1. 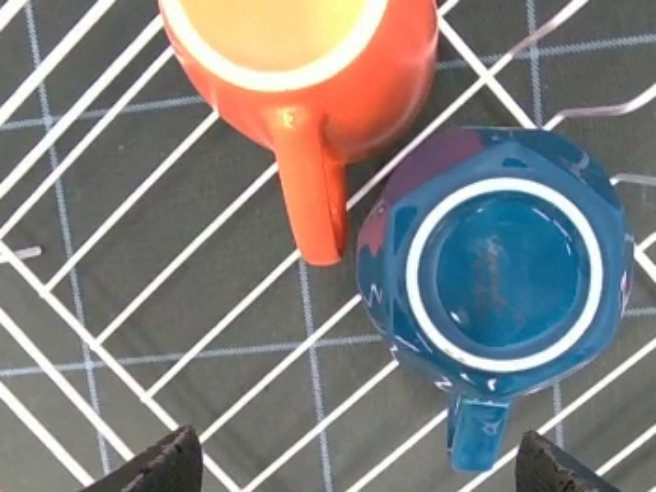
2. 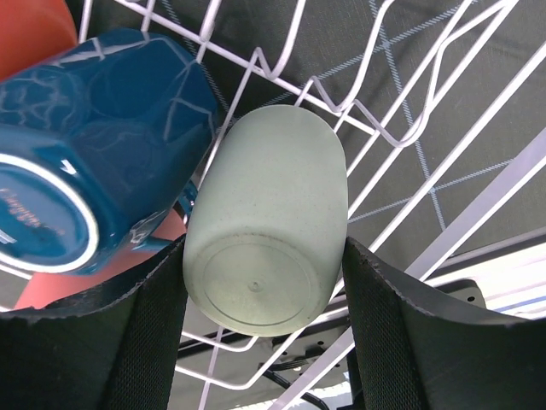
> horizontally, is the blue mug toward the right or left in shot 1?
Right
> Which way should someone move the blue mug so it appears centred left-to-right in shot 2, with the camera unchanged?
Right
